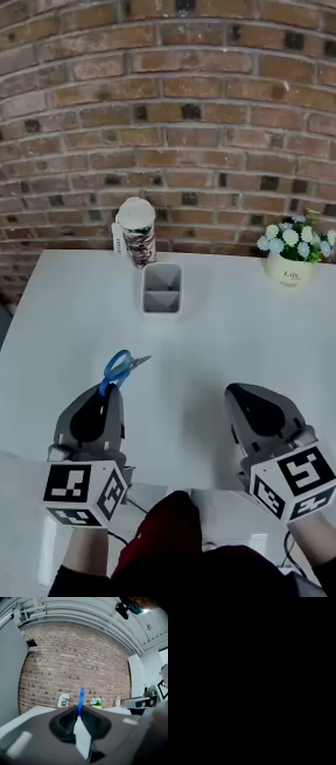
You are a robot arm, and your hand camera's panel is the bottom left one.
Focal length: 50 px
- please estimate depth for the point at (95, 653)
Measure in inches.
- Depth: 30.1 inches.
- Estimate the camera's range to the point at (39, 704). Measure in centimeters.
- About 42.1 centimeters.
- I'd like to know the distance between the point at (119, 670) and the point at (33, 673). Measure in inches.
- 57.6 inches or so.
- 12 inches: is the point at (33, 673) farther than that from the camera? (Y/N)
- Y
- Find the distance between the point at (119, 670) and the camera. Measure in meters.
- 0.924 meters from the camera.
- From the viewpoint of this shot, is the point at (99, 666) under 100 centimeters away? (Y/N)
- Y
